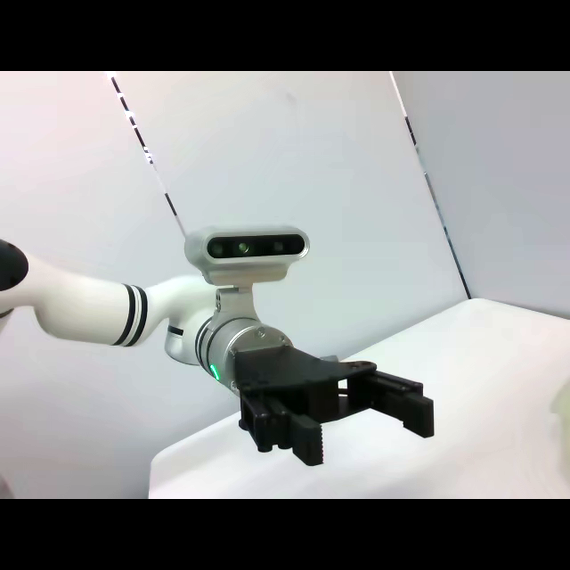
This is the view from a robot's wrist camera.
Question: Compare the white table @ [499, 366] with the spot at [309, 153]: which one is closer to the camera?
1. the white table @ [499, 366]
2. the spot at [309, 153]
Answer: 1.

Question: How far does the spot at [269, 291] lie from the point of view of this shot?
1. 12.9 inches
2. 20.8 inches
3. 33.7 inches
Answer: 3.

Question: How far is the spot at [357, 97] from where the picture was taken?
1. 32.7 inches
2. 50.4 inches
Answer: 1.

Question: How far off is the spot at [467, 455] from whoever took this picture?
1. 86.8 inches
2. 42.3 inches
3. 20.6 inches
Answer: 3.

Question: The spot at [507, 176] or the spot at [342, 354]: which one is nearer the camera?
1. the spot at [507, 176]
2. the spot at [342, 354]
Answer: 1.

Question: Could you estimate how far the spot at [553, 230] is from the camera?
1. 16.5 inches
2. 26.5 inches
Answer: 2.

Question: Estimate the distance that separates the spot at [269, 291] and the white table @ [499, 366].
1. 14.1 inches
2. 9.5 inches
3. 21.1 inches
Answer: 1.

